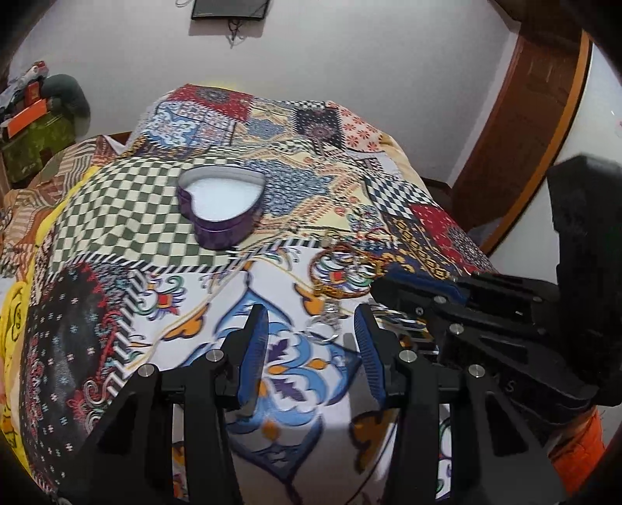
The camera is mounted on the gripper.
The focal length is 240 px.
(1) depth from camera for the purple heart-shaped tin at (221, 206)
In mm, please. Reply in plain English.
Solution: 216mm, roughly.
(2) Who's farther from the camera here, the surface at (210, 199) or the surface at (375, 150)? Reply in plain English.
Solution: The surface at (375, 150) is more distant.
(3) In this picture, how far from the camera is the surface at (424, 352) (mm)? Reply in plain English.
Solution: Looks like 130mm.
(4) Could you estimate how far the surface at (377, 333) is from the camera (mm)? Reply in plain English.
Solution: 90mm from the camera.
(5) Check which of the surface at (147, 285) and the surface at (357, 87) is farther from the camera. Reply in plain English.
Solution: My answer is the surface at (357, 87).
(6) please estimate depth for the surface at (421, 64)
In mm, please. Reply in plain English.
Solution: Roughly 1129mm.
